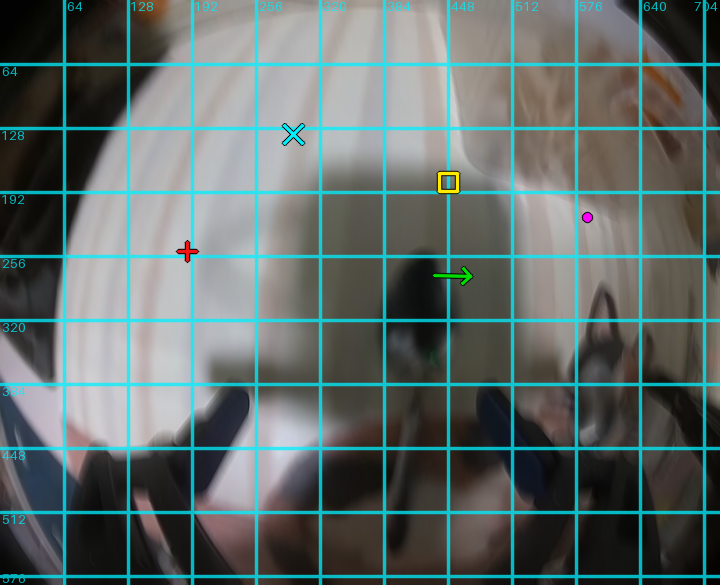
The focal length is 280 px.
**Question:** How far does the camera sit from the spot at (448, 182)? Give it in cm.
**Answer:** 15.4 centimetres

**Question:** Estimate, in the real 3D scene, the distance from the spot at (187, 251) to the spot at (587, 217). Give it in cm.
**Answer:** 29.0 centimetres

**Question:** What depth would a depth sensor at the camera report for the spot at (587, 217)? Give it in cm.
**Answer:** 15.0 centimetres

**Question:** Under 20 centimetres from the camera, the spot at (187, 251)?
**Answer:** yes

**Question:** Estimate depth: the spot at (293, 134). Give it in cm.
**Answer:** 16.0 centimetres

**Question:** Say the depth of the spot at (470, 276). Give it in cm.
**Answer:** 14.6 centimetres

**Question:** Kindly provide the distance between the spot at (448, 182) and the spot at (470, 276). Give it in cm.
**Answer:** 6.2 centimetres

